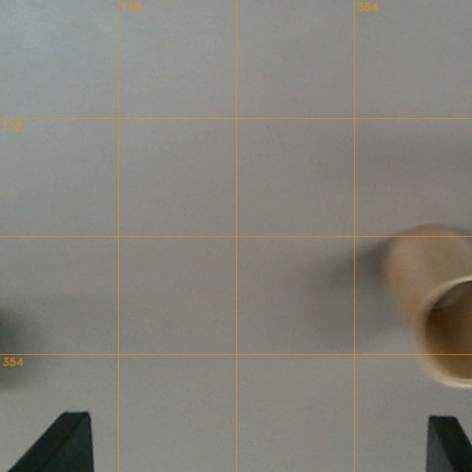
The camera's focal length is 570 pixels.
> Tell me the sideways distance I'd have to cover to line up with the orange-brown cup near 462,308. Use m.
right 0.147
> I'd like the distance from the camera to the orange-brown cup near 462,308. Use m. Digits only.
0.478
